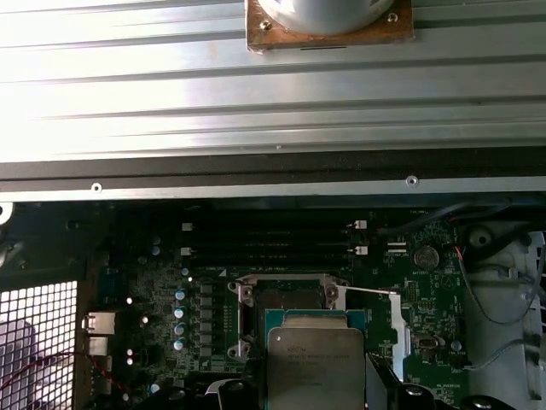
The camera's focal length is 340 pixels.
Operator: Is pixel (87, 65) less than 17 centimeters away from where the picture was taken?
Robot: no
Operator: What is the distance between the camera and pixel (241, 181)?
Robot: About 14.6 centimeters from the camera.
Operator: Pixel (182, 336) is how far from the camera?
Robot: It's roughly 28.8 centimeters from the lens.
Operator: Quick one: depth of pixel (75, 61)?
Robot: 34.8 centimeters from the camera.
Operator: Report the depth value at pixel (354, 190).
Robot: Around 14.3 centimeters.
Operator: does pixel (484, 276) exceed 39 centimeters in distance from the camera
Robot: no
